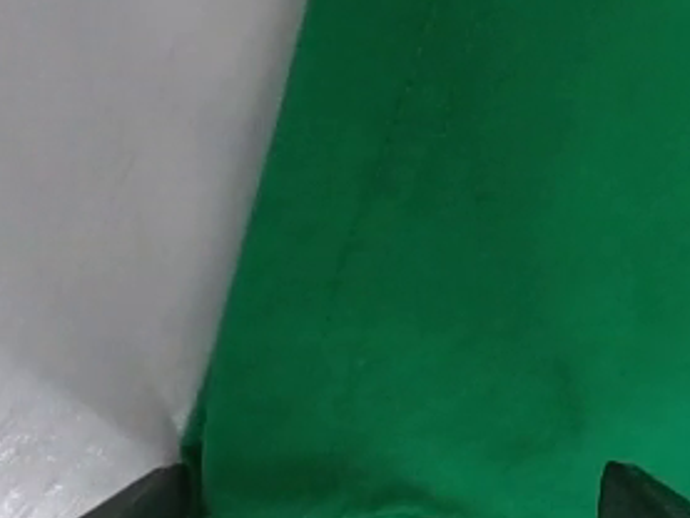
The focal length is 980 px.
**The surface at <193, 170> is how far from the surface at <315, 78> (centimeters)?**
2.0 cm

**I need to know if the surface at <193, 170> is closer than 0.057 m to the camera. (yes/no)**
No

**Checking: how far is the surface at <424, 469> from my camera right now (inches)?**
6.0 in

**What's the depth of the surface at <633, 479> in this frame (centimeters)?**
12.8 cm

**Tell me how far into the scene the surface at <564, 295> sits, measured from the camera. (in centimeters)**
14.2 cm

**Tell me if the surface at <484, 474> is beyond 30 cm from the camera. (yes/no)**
No

